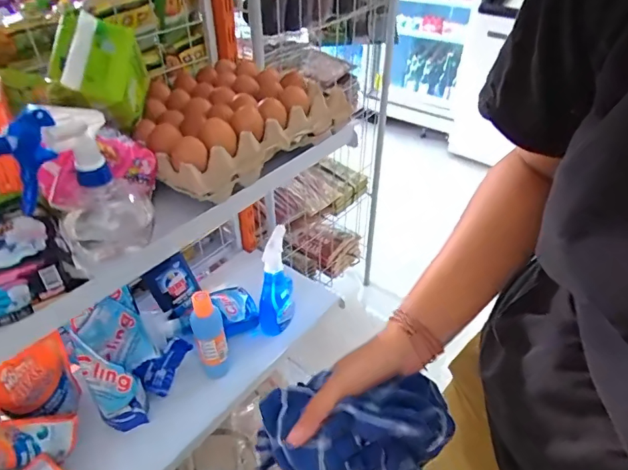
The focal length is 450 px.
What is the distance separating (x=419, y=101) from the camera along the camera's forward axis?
2.319 meters

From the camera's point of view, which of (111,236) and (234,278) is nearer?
(111,236)

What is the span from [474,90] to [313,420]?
207.1 cm

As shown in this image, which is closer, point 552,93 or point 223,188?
point 552,93

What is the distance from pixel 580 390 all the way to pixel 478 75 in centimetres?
203.8

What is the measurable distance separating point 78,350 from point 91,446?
0.559ft

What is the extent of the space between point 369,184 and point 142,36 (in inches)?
32.51

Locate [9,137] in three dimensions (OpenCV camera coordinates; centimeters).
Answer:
(-24.2, -7.7, 35.7)

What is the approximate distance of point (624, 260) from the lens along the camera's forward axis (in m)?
0.234

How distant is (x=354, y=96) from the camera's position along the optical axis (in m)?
1.164

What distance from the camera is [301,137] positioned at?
61.0cm

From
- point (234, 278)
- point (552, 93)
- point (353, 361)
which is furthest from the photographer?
point (234, 278)

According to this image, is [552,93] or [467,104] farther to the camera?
[467,104]

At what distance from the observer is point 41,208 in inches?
17.58

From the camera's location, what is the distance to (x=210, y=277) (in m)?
1.098

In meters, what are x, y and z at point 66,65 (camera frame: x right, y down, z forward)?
(-0.255, -0.175, 0.464)

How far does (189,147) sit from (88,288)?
186mm

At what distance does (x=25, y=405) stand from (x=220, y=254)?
0.501 m

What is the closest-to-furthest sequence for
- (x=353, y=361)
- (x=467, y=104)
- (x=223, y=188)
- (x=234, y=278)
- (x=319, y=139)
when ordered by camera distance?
(x=353, y=361)
(x=223, y=188)
(x=319, y=139)
(x=234, y=278)
(x=467, y=104)

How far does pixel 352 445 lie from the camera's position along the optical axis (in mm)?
353

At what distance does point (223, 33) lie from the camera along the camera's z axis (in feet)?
2.555

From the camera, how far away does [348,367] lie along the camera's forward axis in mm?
379

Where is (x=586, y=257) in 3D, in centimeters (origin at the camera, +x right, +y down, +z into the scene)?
(15.0, 1.2, 25.3)
